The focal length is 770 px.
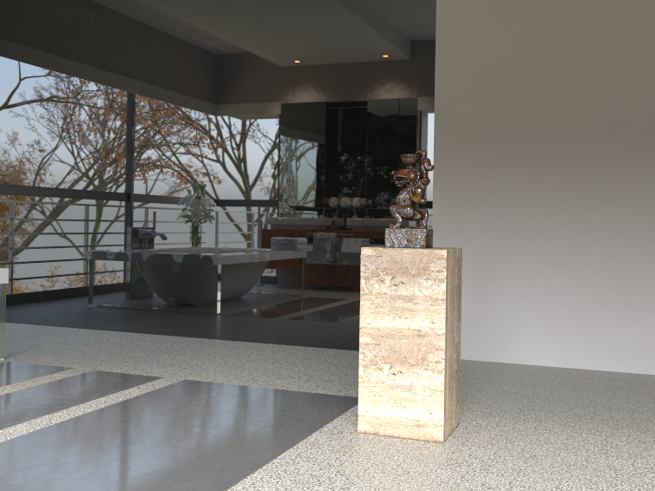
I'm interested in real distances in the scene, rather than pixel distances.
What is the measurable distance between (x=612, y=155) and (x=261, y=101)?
218 cm

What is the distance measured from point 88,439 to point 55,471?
0.36 m

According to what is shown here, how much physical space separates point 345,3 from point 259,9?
0.60m

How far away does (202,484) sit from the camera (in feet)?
7.58

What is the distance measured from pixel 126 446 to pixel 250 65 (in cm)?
300

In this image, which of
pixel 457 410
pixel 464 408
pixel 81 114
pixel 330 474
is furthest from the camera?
pixel 81 114

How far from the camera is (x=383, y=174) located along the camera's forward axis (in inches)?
185

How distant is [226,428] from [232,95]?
8.94 ft

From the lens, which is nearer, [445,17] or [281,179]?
[445,17]

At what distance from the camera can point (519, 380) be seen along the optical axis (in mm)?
3960

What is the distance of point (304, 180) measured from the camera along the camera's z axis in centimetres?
489

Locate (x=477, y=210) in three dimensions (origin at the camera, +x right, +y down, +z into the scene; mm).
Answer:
(879, -206, 4500)

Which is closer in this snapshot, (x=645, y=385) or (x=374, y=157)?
(x=645, y=385)

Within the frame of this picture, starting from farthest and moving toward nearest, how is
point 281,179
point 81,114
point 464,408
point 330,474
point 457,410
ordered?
point 81,114
point 281,179
point 464,408
point 457,410
point 330,474

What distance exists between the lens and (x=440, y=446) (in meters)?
2.75

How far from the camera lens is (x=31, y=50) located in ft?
18.6

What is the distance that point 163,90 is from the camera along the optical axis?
17.2 feet

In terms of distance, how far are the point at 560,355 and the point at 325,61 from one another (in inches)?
89.3

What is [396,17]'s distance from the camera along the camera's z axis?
15.3 feet

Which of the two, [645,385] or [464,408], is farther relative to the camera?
[645,385]

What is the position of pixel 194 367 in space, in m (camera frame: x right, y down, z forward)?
(-0.71, 0.65, 4.15)

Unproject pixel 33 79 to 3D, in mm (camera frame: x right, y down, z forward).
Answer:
(-2175, -1229, 5653)

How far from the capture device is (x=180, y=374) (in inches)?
156
